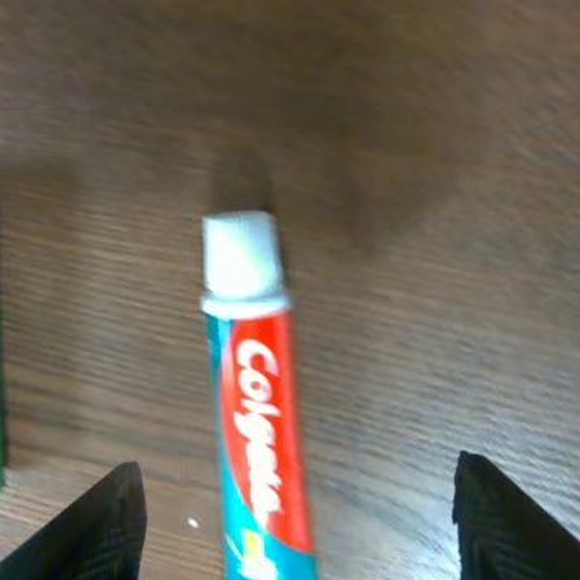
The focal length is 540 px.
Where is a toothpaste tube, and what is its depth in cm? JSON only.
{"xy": [271, 567], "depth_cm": 14.7}
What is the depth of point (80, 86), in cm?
14.5
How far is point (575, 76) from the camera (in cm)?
12.5
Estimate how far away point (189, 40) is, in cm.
13.7
